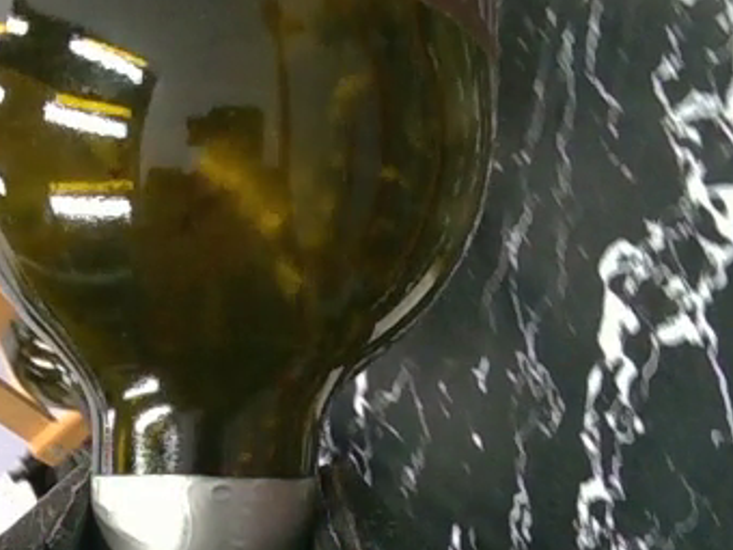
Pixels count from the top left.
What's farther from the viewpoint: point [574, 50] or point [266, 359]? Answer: Point [574, 50].
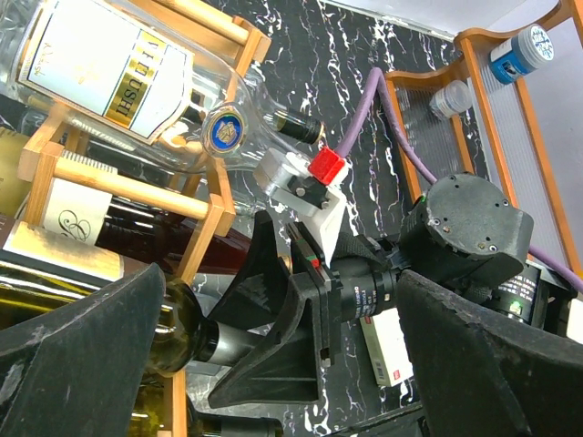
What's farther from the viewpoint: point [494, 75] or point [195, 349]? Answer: Point [494, 75].
